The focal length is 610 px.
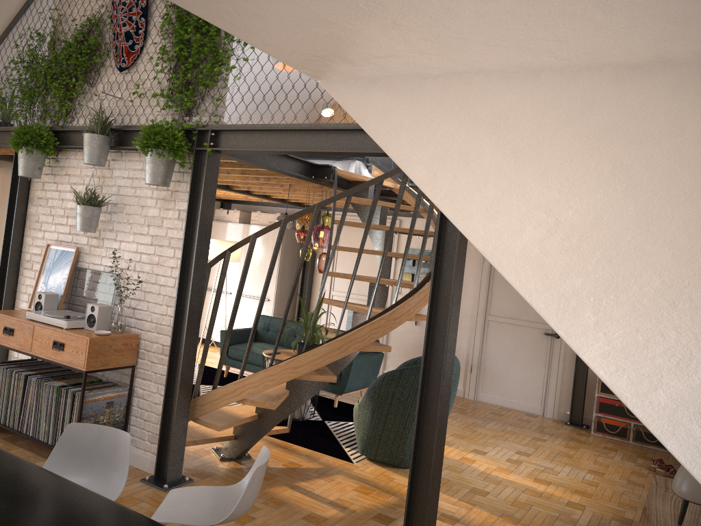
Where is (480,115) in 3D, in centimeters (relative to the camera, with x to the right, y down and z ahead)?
(30, -28, 138)

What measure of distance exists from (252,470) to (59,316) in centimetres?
251

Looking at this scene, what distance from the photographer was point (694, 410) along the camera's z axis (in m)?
1.12

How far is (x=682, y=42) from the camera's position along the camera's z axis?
3.56 ft

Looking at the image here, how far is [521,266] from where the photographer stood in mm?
1305

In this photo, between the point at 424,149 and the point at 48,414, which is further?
the point at 48,414

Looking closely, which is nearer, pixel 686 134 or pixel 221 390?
pixel 686 134

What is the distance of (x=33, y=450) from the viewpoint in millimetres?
4560

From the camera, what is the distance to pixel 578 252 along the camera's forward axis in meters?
1.25

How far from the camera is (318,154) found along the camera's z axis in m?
3.87

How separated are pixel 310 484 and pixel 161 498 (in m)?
1.09

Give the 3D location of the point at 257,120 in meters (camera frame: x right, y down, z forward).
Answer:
(-1.38, -1.72, 8.93)

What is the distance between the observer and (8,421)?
4.58 m

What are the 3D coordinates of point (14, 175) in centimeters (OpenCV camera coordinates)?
(-302, -55, 544)

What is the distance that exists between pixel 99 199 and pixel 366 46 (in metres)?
3.92

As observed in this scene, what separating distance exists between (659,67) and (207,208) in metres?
3.48

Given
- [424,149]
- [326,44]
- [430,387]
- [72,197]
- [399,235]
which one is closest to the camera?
[326,44]

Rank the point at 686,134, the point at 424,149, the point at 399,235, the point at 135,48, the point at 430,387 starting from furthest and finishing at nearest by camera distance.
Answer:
the point at 399,235
the point at 135,48
the point at 430,387
the point at 424,149
the point at 686,134

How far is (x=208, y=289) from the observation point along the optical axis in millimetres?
9771

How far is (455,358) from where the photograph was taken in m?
5.23

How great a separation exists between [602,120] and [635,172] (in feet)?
0.42

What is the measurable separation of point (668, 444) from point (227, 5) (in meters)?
1.18

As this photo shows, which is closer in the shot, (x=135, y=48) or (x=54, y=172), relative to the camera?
(x=135, y=48)
